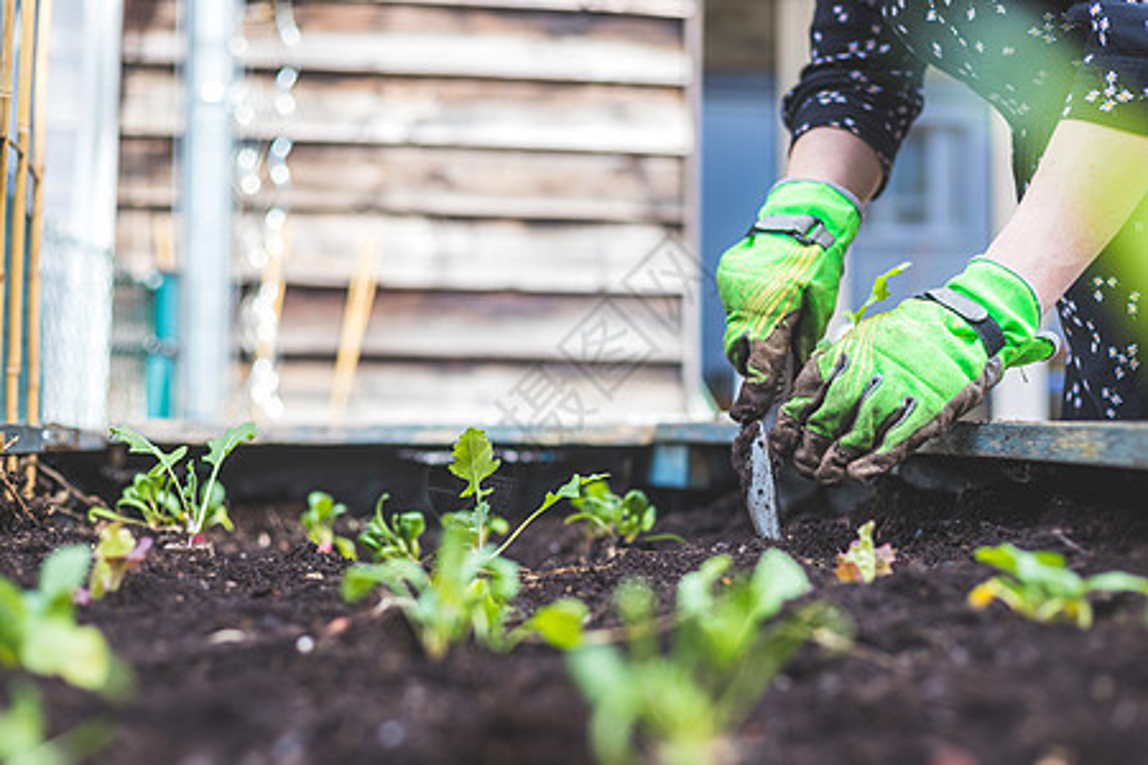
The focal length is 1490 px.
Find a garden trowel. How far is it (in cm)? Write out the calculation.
Pixel: (764, 470)
Opposite edges: (758, 534), (787, 358)
Size in pixels = sqrt((787 - 758)^2 + (534 - 358)^2) = 178 px
Physical size ≈ 13.3 cm
Depth = focal length * physical size / size in pixels = 1490 * 13.3 / 178 = 111.3 cm
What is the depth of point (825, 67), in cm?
126.3
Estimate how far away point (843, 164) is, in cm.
119.3
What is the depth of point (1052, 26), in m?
1.10
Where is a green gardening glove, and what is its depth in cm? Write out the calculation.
Pixel: (909, 373)
Opposite edges: (781, 457), (1031, 291)
Size in pixels = sqrt((1031 - 781)^2 + (457 - 291)^2) = 300 px
Physical size ≈ 19.5 cm
Depth = focal length * physical size / size in pixels = 1490 * 19.5 / 300 = 96.8 cm
